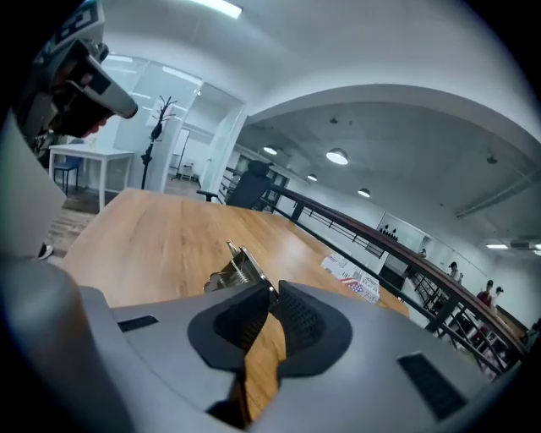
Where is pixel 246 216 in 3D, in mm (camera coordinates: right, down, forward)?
(-158, -11, 705)

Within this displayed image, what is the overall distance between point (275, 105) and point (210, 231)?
2.298 meters

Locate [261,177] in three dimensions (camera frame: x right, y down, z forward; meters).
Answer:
(-0.139, -0.441, 1.312)

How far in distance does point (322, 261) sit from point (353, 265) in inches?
6.38

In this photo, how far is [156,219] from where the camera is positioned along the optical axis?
1.064 ft

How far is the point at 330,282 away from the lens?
0.405m

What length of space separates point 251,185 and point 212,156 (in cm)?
264.3

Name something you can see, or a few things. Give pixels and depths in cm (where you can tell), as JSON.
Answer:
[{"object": "metal clip", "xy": [233, 270]}, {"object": "wooden table", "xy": [161, 242], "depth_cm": 25.8}]

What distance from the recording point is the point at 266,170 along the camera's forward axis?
1.278 m

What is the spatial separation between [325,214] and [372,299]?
68.9 cm

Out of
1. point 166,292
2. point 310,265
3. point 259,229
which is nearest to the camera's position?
point 166,292

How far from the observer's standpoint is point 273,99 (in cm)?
179.4

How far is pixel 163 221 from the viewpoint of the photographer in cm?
33.7

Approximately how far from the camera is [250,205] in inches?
49.90

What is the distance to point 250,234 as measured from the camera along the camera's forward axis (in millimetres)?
522

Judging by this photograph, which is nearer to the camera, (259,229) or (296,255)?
(296,255)

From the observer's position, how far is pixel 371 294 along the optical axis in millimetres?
359

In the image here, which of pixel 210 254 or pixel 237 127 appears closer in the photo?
pixel 210 254
